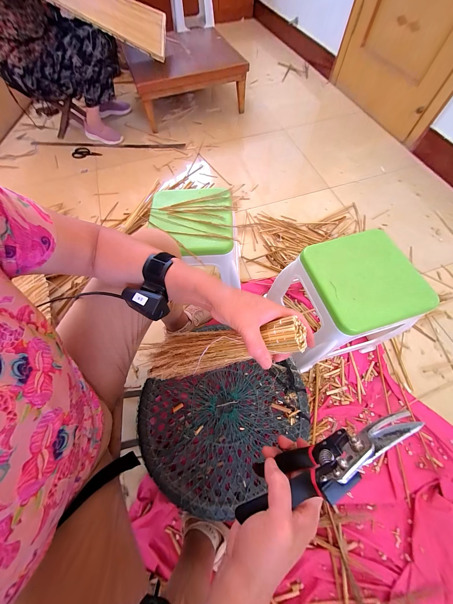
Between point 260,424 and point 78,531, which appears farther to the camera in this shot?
point 260,424

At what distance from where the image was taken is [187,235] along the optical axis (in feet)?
1.837

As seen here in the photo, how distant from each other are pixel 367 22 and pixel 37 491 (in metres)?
2.523

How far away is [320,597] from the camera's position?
48.5 cm

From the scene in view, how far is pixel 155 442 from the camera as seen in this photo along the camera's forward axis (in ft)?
1.384

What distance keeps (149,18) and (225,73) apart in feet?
1.602

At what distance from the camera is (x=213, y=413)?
456 millimetres

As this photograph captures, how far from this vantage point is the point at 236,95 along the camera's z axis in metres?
1.470

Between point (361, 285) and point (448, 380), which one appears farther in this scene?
point (448, 380)

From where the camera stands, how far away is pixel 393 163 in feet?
3.937

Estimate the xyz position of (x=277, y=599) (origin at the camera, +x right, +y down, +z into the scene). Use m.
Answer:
(0.120, 0.695, 0.475)

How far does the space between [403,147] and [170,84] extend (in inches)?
56.71

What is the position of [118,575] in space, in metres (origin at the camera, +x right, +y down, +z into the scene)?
(-0.143, 0.362, 0.270)

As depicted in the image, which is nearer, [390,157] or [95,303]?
[95,303]

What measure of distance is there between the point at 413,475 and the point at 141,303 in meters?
0.861

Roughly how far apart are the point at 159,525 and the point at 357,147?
211.3 centimetres

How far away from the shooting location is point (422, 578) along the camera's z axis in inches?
19.02

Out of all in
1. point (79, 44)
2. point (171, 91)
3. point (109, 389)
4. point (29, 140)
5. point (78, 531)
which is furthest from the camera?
point (29, 140)

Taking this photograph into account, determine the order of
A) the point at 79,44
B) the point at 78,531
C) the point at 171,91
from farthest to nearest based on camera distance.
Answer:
1. the point at 171,91
2. the point at 79,44
3. the point at 78,531

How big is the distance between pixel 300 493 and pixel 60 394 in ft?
0.941

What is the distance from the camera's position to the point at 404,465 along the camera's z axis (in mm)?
586

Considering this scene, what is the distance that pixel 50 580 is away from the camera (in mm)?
260

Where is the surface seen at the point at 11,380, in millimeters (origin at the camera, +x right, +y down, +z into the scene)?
(-199, 73, 188)
